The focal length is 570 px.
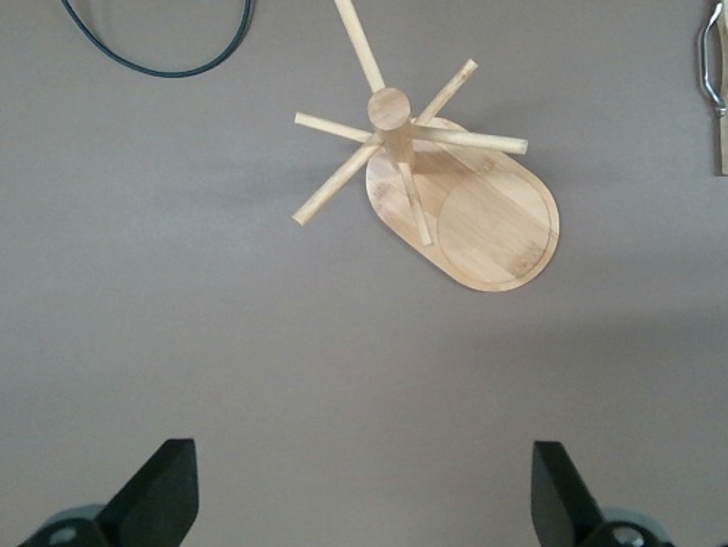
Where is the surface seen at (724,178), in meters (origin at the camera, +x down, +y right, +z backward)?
(-0.101, 0.382, -0.576)

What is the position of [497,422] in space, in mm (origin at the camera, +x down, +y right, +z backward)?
(163, 147, -621)

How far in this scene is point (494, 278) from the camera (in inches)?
23.52

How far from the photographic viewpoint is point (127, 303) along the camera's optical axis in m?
0.648

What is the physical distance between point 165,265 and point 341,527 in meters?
0.352

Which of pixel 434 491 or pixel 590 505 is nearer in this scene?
pixel 590 505

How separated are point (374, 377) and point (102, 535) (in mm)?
525

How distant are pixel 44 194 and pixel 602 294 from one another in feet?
2.032

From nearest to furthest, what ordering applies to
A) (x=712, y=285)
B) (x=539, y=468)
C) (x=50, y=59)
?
(x=539, y=468), (x=712, y=285), (x=50, y=59)

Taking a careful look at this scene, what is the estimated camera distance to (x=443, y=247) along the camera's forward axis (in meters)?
0.600

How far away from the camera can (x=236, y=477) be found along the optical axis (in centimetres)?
65.3

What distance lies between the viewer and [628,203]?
0.588 metres

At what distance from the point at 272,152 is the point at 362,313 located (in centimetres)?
20.0

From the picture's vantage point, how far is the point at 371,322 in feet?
2.048

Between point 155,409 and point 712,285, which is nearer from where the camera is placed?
point 712,285

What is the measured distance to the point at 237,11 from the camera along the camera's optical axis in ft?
2.002

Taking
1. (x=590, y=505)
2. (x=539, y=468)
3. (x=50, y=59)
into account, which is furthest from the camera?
(x=50, y=59)

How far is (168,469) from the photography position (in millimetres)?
137

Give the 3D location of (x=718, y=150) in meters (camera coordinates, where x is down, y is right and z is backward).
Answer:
(-0.130, 0.375, -0.574)

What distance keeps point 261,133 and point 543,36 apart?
317mm

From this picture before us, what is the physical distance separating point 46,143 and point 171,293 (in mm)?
214

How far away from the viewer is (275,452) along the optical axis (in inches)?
25.46
